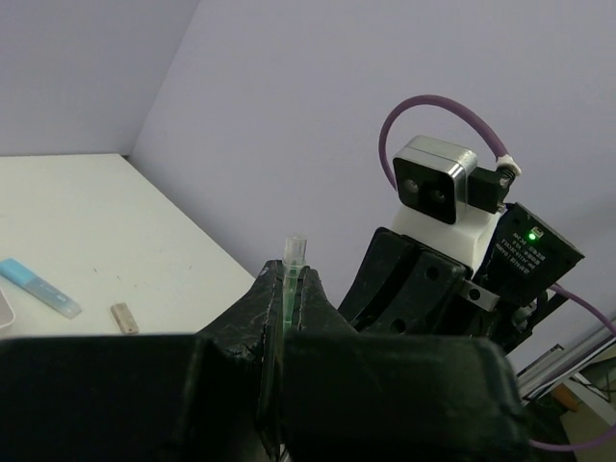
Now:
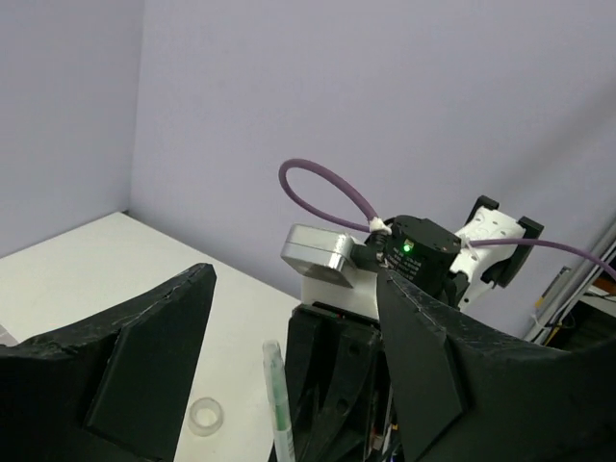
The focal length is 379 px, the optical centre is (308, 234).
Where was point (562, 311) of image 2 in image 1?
[545, 388]
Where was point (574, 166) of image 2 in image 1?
[600, 247]
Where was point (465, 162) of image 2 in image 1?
hidden
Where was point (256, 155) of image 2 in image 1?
[284, 141]
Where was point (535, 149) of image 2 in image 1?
[568, 219]
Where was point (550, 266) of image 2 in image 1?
[544, 339]
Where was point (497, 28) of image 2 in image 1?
[569, 90]
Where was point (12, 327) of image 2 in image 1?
out of view
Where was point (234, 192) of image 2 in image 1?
[248, 171]
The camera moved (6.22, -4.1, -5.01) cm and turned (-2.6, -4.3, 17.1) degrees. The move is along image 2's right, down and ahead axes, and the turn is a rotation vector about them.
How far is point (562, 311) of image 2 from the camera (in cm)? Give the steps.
In image 1: (545, 388)
Lens distortion: small
Without the rotation = (545, 388) rotated by (2.6, 4.3, -17.1) degrees = (617, 293)
Shift in x = 617 - 562 = 55 px
Pixels from centre = 617 - 308 = 309 px
Depth = (focal length · move right - pixels from centre · move ahead) / shift = (379 · 6.22 - 309 · (-5.01)) / 55 = (2357.38 - (-1548.09)) / 55 = 3905.47 / 55 = 71.0 cm
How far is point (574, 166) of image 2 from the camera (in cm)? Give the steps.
In image 1: (600, 247)
Lens distortion: small
Without the rotation = (600, 247) rotated by (2.6, 4.3, -17.1) degrees = (637, 134)
Shift in x = 637 - 574 = 63 px
Pixels from centre = 637 - 308 = 329 px
Depth = (focal length · move right - pixels from centre · move ahead) / shift = (379 · 6.22 - 329 · (-5.01)) / 63 = (2357.38 - (-1648.29)) / 63 = 4005.67 / 63 = 63.6 cm
